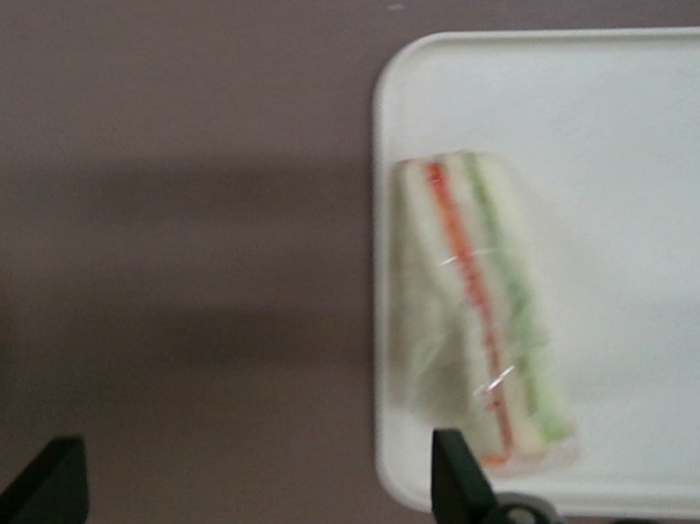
Prompt: depth of the sandwich located at [478, 308]
Response: about 11 inches

Prompt: Camera distance of the cream tray located at [676, 139]?
Response: about 12 inches

Prompt: How far away does the spot at [456, 84] sit from the point where this was shot?
Response: about 12 inches

Prompt: Camera distance of the spot at [656, 476]?
Response: about 14 inches

